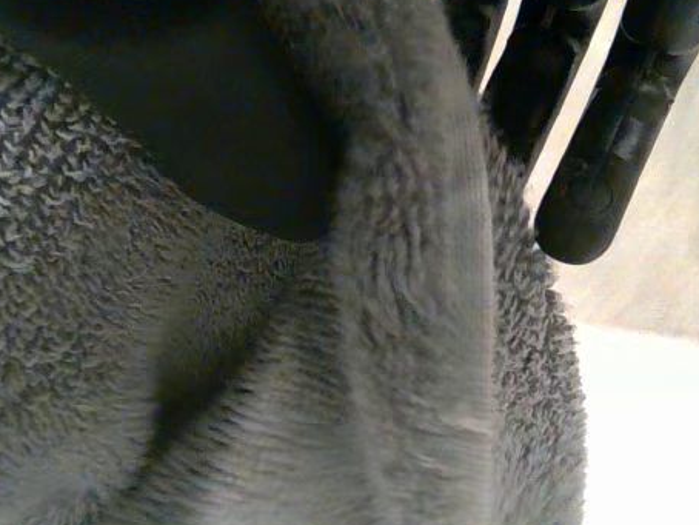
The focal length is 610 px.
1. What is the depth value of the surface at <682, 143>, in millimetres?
about 543 millimetres
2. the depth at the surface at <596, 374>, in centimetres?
about 50.7 centimetres
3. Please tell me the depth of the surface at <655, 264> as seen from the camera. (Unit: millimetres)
about 581 millimetres
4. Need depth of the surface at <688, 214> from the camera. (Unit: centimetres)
about 55.2 centimetres
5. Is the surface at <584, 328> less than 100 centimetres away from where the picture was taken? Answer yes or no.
yes
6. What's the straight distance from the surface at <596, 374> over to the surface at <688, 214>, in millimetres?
about 185 millimetres
